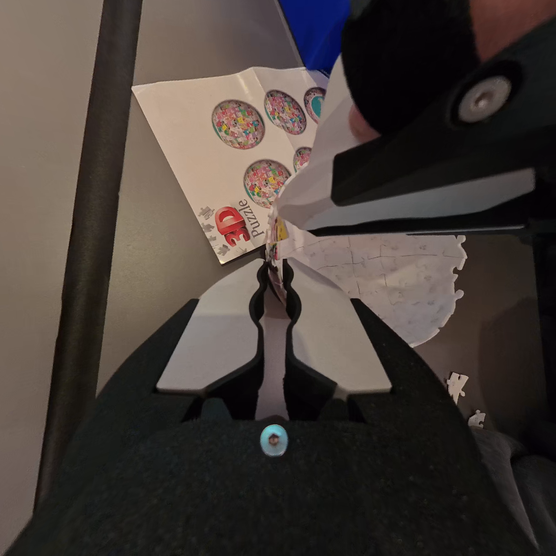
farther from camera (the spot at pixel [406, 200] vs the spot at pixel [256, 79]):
spot at pixel [256, 79]
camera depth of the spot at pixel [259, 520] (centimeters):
3.9
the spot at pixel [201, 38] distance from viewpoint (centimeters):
20.0
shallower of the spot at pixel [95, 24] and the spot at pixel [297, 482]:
spot at pixel [297, 482]
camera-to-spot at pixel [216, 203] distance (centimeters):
19.1
